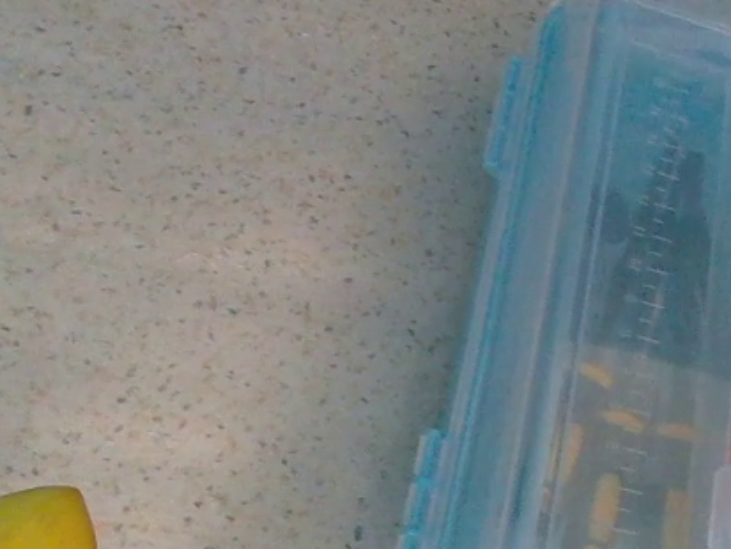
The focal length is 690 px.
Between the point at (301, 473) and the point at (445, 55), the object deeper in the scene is the point at (445, 55).
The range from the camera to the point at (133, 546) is 10.6 in.
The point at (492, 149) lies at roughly 10.3 in from the camera.
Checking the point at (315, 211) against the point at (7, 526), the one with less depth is the point at (7, 526).
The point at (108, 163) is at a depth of 12.3 in.
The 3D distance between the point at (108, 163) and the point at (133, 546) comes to 6.3 in.
